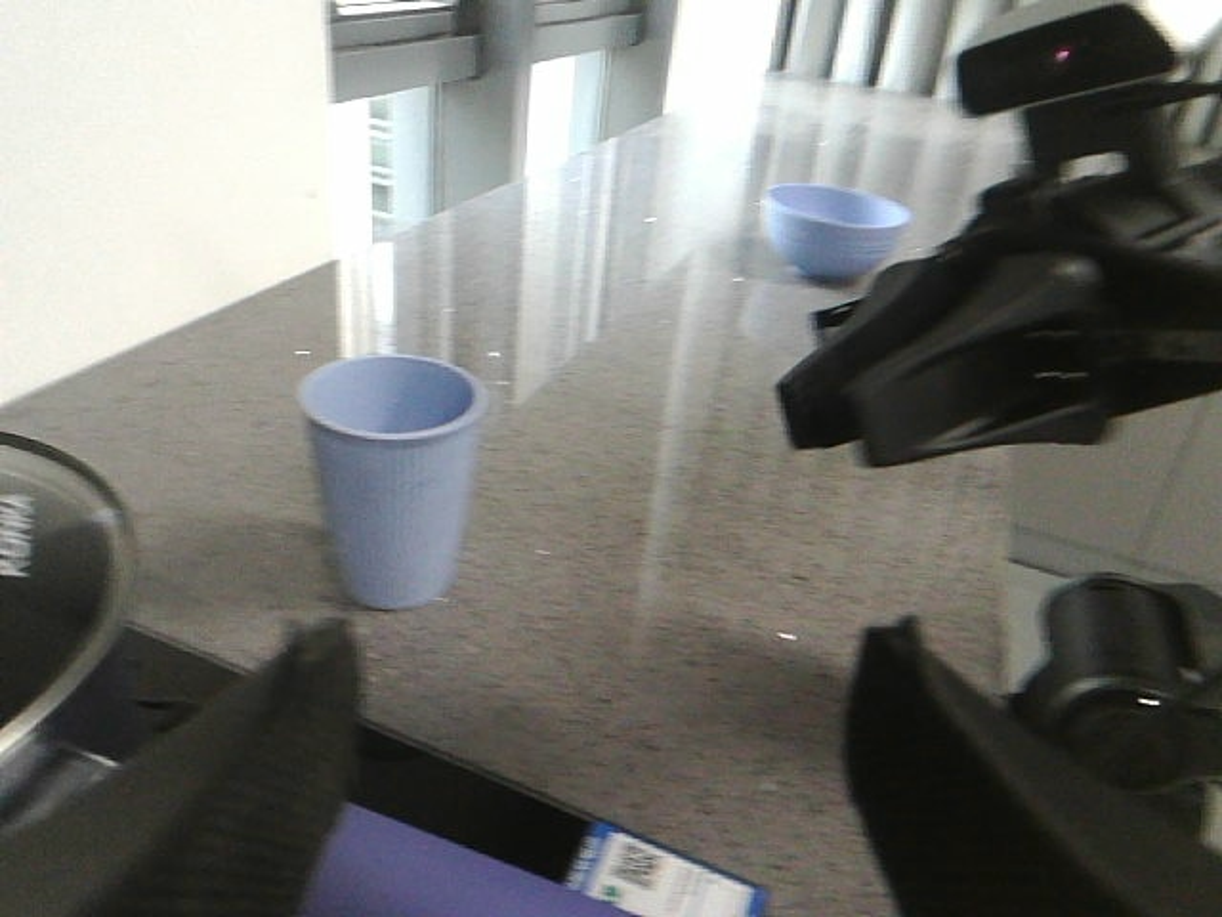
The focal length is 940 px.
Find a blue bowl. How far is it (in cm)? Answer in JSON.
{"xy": [835, 228], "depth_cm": 93.2}
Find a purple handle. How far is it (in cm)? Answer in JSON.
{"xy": [442, 885], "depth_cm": 26.5}
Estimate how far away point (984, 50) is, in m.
0.300
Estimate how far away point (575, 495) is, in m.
0.582
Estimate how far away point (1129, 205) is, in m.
0.301
